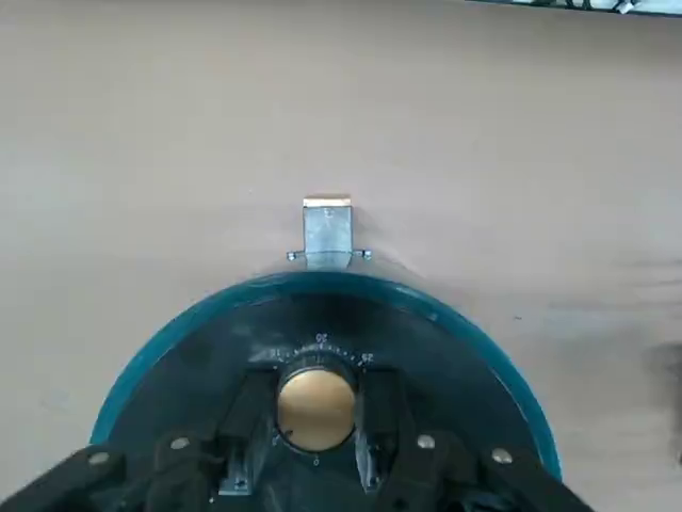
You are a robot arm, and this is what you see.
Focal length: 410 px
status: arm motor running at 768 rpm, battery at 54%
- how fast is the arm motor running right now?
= 768 rpm
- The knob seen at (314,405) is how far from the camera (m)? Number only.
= 0.154
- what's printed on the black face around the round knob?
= there are white numbers and little tick marks around it.
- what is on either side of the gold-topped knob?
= the gripper's fingers
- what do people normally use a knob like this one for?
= you turn it to adjust or choose a setting.
